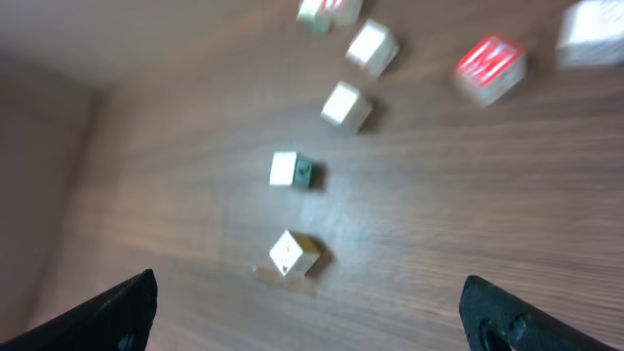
Is the gripper's horizontal pixel coordinate smaller or larger than the aeroplane cube at (373, 48)'s, when x is measured from the right edge of the camera image? Answer: Larger
If this photo were mirrored left-to-right, would the airplane cube at (490, 69) then appear to the right of the aeroplane cube at (373, 48)? Answer: No
If you ran np.flipud on the photo, which side would the airplane cube at (490, 69) appear on, right or left? Answer: Right
